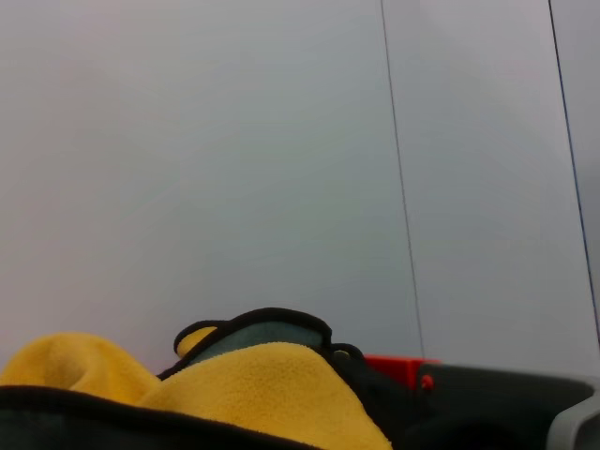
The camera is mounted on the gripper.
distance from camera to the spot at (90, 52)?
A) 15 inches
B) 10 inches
A
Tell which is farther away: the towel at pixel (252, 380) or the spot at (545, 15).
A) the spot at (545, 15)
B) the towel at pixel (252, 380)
A
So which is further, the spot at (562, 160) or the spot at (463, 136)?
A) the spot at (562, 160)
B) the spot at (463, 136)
A
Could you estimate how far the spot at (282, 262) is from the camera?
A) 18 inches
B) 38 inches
A
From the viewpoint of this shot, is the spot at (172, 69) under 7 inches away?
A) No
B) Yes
A
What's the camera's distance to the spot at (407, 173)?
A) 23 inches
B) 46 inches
A
